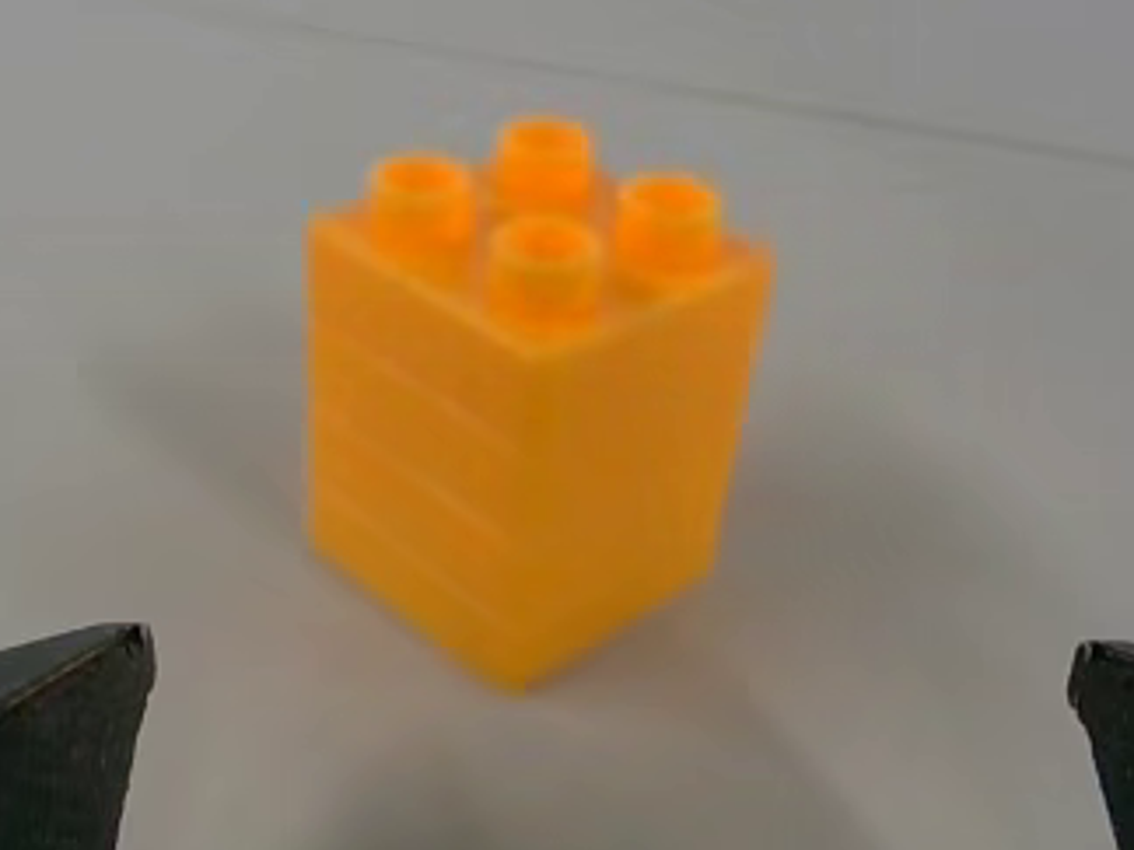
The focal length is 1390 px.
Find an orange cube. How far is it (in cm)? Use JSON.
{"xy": [533, 397], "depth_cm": 12.0}
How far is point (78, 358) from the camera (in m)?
0.17
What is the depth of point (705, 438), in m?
0.14
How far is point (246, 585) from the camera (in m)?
0.14
